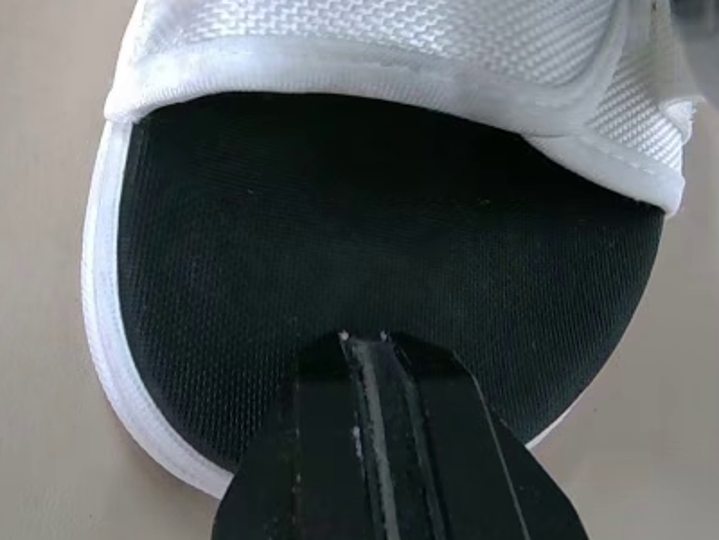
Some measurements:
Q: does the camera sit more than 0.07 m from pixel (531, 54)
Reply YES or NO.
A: YES
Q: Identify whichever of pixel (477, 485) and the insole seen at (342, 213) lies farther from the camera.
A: the insole seen at (342, 213)
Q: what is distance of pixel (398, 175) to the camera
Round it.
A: 0.11 m
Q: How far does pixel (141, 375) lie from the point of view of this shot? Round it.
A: 0.09 m
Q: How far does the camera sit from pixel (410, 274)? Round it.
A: 0.11 m
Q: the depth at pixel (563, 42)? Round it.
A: 0.10 m
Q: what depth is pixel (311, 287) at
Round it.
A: 0.10 m
